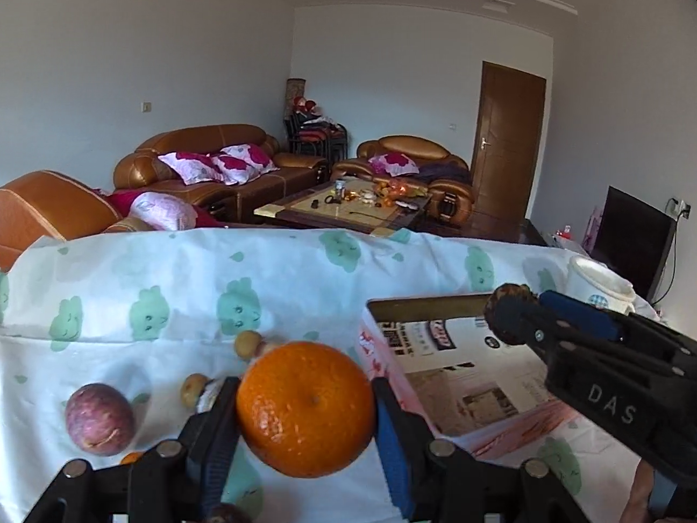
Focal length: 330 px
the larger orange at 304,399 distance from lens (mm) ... 94
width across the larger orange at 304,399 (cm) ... 4.2
